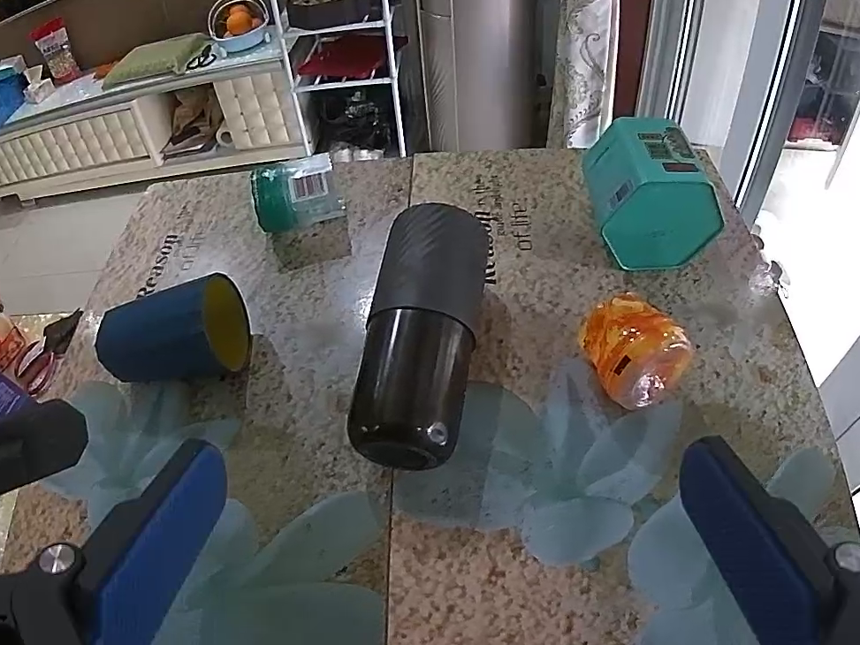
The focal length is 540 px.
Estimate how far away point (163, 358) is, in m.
0.359
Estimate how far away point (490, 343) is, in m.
0.409
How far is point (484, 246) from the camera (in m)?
0.400
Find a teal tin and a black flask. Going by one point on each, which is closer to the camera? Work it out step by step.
Teal tin: at (650, 190), depth ≈ 37.9 cm
Black flask: at (409, 393), depth ≈ 31.1 cm
Compare the depths: 31.1 < 37.9
Closer: black flask
